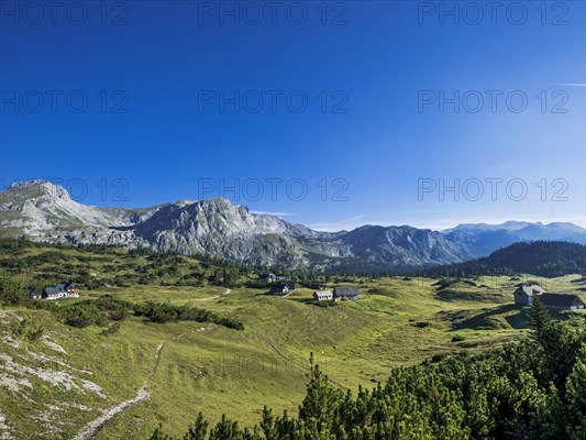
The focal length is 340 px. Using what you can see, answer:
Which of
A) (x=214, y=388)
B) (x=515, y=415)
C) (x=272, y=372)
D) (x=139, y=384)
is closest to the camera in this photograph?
(x=515, y=415)

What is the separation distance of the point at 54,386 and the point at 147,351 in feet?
78.5

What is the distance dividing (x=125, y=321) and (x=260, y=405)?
34.5m

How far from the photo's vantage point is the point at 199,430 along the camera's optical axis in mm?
17226

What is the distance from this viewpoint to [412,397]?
64.9ft

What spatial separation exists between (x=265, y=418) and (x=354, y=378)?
58.7 metres

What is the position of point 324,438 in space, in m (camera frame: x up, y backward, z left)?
(-9.56, -15.03, -1.41)

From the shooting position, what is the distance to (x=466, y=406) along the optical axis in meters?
25.8

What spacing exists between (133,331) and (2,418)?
134 ft

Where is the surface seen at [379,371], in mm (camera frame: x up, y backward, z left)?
(-34842, -78580, -20077)

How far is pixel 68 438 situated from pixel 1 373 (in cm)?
854

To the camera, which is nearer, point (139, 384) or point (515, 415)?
point (515, 415)

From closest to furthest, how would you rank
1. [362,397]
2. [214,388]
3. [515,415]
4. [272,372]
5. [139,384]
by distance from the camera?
[362,397] < [515,415] < [139,384] < [214,388] < [272,372]

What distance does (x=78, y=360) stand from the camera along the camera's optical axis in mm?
39360

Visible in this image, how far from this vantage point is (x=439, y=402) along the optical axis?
22497mm

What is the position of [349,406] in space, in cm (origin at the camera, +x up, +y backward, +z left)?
(-1052, -1932, -319)

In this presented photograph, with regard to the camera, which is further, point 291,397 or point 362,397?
point 291,397

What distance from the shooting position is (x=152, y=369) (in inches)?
1918

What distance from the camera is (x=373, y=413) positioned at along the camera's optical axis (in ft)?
60.7

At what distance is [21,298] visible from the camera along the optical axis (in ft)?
156

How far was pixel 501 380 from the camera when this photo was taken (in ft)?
88.8

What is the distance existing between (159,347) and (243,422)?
25162 mm

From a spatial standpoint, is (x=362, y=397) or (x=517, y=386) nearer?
(x=362, y=397)
